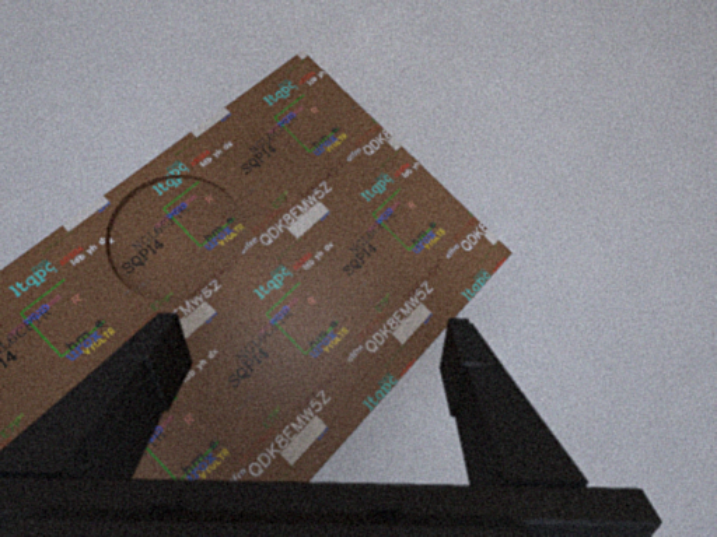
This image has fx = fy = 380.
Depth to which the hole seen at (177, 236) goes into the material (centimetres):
0.3 cm
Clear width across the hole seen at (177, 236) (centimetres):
4.7 cm
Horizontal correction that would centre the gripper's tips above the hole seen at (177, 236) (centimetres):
6.1 cm
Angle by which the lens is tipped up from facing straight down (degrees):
15°
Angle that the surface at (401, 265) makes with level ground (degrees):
0°
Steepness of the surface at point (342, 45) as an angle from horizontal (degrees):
0°
